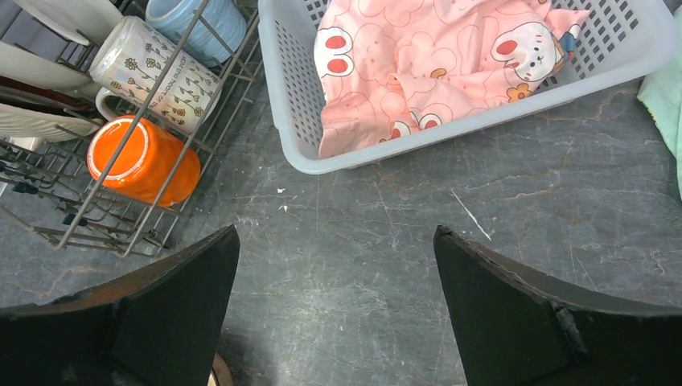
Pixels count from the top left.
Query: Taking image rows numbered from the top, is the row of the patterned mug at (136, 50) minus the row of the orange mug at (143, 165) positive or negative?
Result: negative
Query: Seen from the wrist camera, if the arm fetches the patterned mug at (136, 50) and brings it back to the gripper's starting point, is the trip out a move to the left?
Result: yes
